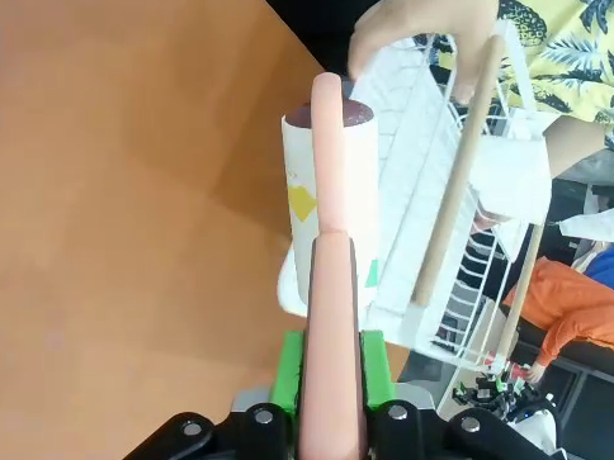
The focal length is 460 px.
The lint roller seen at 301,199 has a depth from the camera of 199 millimetres.
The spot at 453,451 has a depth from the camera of 94 millimetres.
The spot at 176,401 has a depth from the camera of 526 millimetres.
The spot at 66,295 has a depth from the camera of 384 millimetres.
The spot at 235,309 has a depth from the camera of 564 millimetres.
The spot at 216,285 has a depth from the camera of 528 millimetres.
